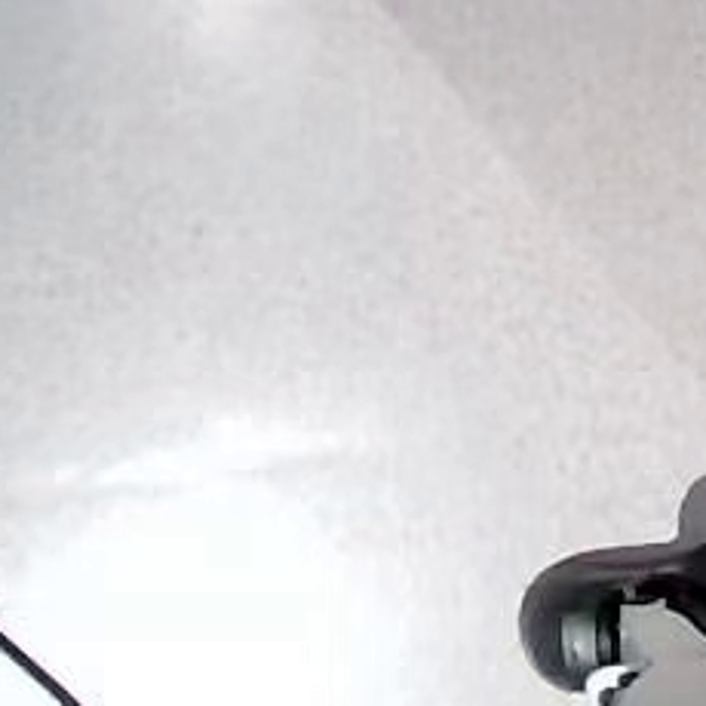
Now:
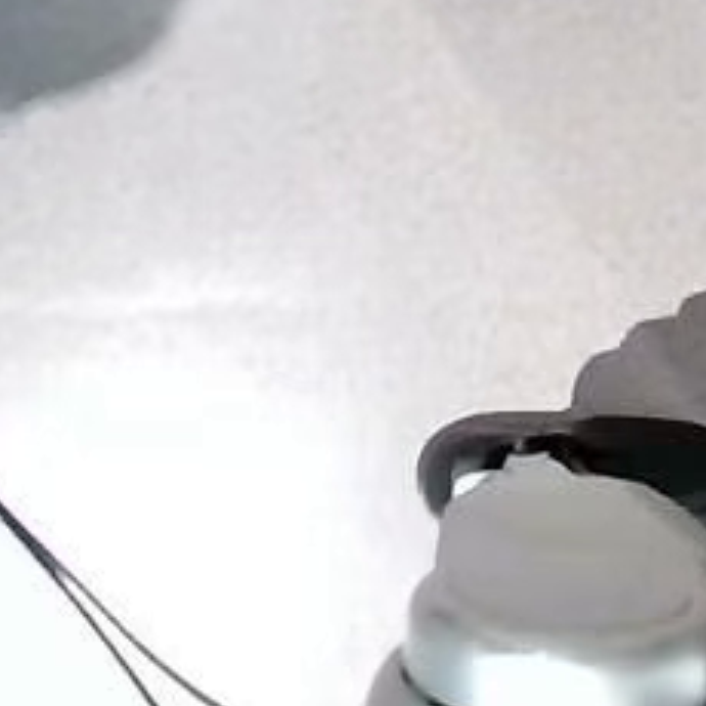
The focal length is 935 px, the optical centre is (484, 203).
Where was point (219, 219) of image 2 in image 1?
[282, 362]
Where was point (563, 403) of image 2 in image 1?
[668, 534]
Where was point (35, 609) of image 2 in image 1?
out of view
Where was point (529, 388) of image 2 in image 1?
[629, 520]
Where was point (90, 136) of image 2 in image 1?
[141, 285]
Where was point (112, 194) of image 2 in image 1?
[168, 346]
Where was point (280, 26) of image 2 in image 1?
[328, 149]
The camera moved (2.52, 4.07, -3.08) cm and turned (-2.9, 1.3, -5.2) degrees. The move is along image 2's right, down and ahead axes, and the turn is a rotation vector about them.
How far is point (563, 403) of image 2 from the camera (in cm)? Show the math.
Same point in image 1: (668, 534)
Lens distortion: small
Without the rotation = (668, 534) rotated by (2.9, -1.3, 5.2) degrees = (615, 494)
Shift in y = 494 - 403 = 91 px
Pixels from centre = 494 - 203 = 291 px
Depth = (focal length * move down - pixels from centre * move ahead) / shift = (935 * 4.07 - 291 * (-3.08)) / 91 = (3805.45 - (-896.28)) / 91 = 4701.73 / 91 = 51.7 cm
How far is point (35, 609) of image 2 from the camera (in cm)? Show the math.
Same point in image 1: out of view, so can't triangulate
Depth by eye ~ 48.6 cm
